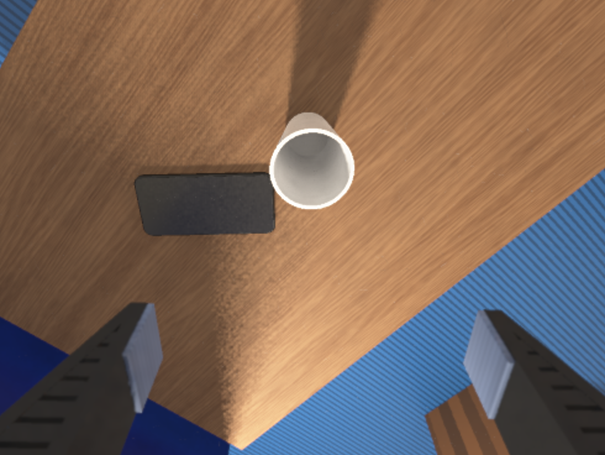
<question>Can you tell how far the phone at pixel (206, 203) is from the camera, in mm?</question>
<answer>Looks like 481 millimetres.</answer>
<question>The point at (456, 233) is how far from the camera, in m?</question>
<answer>The point at (456, 233) sits about 0.514 metres away.</answer>
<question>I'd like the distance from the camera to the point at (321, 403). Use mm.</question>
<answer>Approximately 1537 millimetres.</answer>
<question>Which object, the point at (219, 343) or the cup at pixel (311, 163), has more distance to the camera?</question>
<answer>That's the point at (219, 343).</answer>
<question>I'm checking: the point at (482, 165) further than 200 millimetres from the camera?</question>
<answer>yes</answer>
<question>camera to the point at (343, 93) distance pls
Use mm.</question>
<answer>About 437 millimetres.</answer>
